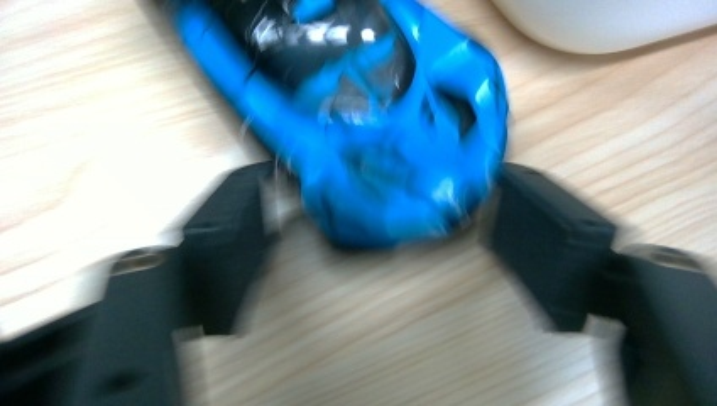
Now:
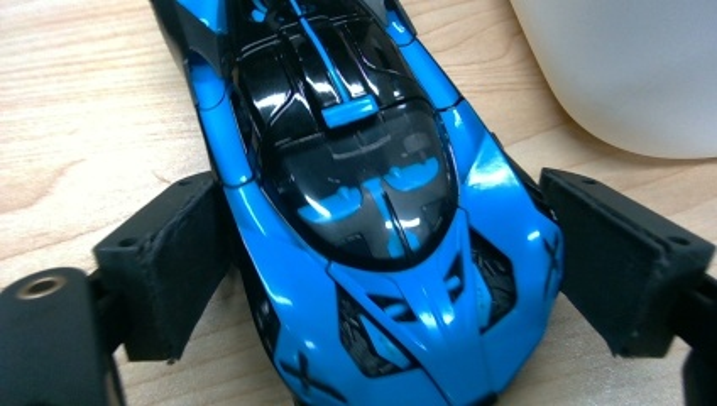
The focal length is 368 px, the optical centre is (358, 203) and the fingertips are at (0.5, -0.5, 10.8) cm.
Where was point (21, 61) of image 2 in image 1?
[11, 78]
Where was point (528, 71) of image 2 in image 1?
[484, 7]
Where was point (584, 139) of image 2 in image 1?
[542, 53]
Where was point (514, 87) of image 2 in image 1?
[477, 22]
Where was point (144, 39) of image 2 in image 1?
[121, 24]
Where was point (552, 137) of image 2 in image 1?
[516, 57]
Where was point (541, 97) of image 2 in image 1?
[500, 27]
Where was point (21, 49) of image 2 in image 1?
[8, 68]
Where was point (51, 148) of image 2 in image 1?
[61, 151]
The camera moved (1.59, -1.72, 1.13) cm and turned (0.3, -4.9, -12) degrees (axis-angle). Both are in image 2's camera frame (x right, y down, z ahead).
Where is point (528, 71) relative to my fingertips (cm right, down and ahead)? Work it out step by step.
Match in image 1: (484, 7)
Lens distortion: small
Without the rotation = (484, 7) rotated by (-0.3, 4.9, 12) degrees = (560, 37)
Disparity in y = 37 − 71 = -34 px
Pixels from centre = 37 − 203 = -166 px
Depth = (focal length × move down − pixels from centre × move ahead) / disparity = (368 × (-1.72) − (-166) × 1.13) / (-34) = (-632.96 − (-187.58)) / (-34) = -445.38 / (-34) = 13.1 cm
Right of the camera = (x − centre x) × depth / focal length = (528 − 358) × 13.1 / 368 = 6.1 cm
Down from the camera = (y − centre y) × depth / focal length = (71 − 203) × 13.1 / 368 = -4.7 cm
Offset = (right, down, depth) − fingertips = (6.1, -4.7, 13.1) − (0.5, -0.5, 10.8) = (5.6, -4.2, 2.3) cm
If I closed now, would that point be between the fingertips? no
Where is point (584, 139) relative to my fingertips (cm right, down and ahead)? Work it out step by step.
Match in image 1: (542, 53)
Lens distortion: small
Without the rotation = (542, 53) rotated by (-0.3, 4.9, 12) degrees = (612, 94)
Disparity in y = 94 − 139 = -45 px
Pixels from centre = 94 − 203 = -109 px
Depth = (focal length × move down − pixels from centre × move ahead) / disparity = (368 × (-1.72) − (-109) × 1.13) / (-45) = (-632.96 − (-123.17)) / (-45) = -509.79 / (-45) = 11.3 cm
Right of the camera = (x − centre x) × depth / focal length = (584 − 358) × 11.3 / 368 = 6.9 cm
Down from the camera = (y − centre y) × depth / focal length = (139 − 203) × 11.3 / 368 = -2.0 cm
Offset = (right, down, depth) − fingertips = (6.9, -2.0, 11.3) − (0.5, -0.5, 10.8) = (6.4, -1.5, 0.5) cm
If I closed now, would that point be between the fingertips? no
